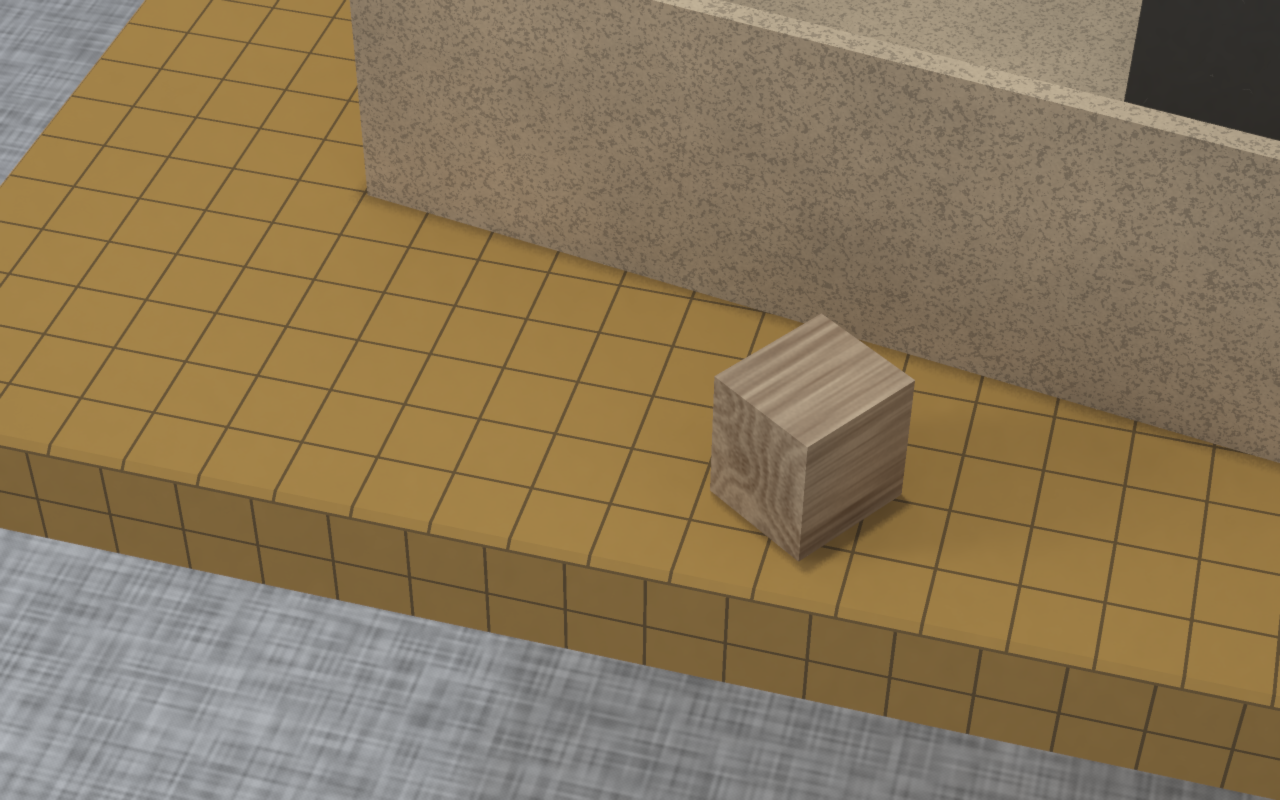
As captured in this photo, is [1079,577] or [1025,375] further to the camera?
[1025,375]

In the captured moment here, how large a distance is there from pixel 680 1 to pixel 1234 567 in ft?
0.53

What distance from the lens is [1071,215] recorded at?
470 millimetres

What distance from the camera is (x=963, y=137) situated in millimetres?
469

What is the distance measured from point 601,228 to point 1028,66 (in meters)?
0.13

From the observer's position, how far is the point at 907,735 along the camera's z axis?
4.974 feet

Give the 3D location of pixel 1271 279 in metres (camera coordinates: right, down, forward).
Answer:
(0.126, -0.024, 0.460)

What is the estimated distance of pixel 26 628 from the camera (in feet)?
5.18

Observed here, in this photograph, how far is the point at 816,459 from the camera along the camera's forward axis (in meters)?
0.45

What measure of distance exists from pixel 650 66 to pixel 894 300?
74 mm

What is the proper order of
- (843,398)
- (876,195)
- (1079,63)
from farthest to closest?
(1079,63)
(876,195)
(843,398)

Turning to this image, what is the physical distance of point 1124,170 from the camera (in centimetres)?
45.8

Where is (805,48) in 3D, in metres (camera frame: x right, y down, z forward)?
(0.034, -0.072, 0.472)

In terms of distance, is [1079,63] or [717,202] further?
[1079,63]

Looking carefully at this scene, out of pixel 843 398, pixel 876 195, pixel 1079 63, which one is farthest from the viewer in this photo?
pixel 1079 63

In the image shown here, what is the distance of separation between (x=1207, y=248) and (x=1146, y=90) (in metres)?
0.11

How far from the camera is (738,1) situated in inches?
24.03

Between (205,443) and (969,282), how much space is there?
0.544ft

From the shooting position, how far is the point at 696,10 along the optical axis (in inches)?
18.81

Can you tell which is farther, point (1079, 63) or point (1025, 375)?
point (1079, 63)

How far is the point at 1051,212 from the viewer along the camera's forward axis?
1.549ft

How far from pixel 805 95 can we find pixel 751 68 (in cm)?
1.3

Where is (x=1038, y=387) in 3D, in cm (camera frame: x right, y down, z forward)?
(8.7, -0.3, 50.3)
